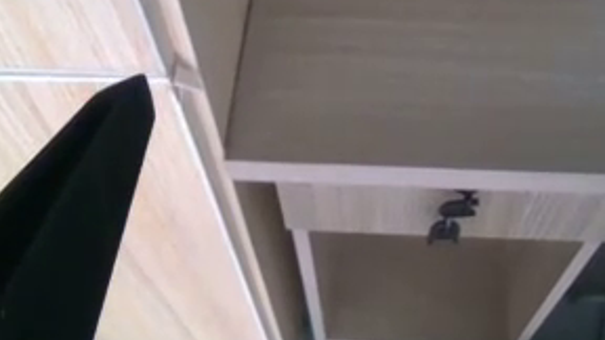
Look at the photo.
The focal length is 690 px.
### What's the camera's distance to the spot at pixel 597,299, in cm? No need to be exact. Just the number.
114

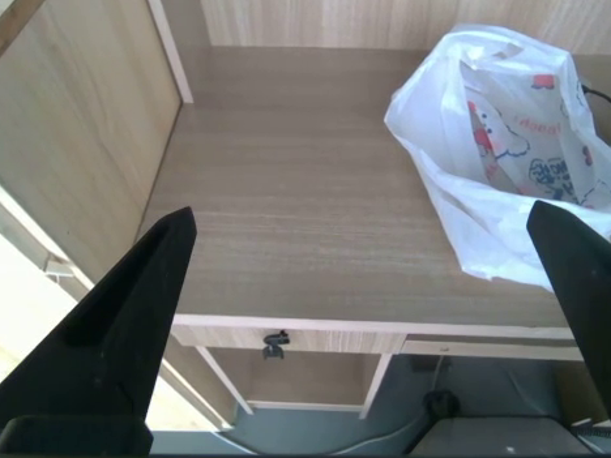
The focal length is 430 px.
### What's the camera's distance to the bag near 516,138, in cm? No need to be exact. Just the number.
58

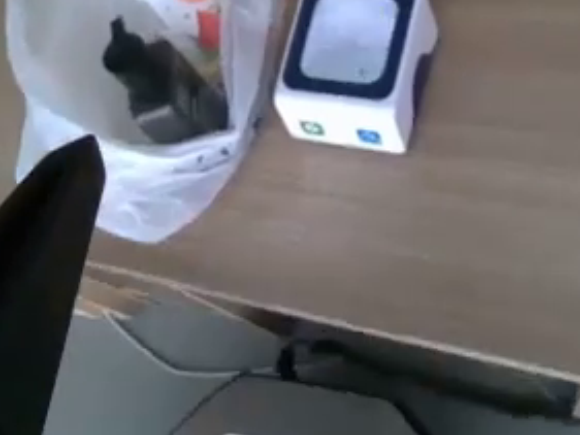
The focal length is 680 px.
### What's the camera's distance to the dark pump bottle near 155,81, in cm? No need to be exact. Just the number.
45

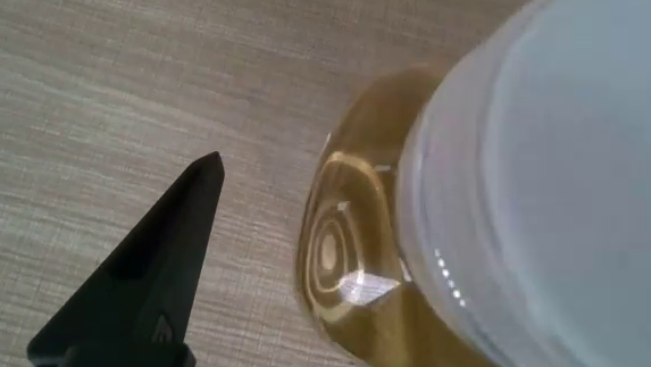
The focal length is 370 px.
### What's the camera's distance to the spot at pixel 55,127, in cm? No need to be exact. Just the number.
21

